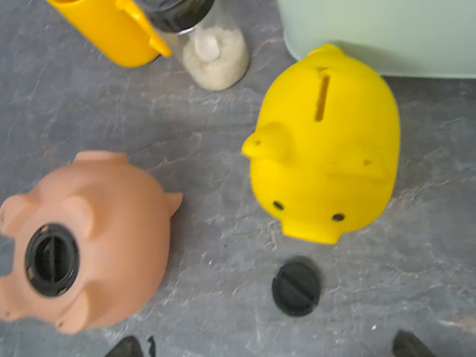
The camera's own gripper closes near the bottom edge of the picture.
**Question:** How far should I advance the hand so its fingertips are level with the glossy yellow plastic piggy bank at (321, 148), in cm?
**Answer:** Around 10.0 centimetres

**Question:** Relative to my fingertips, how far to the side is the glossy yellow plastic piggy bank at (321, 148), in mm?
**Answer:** Right 28 millimetres

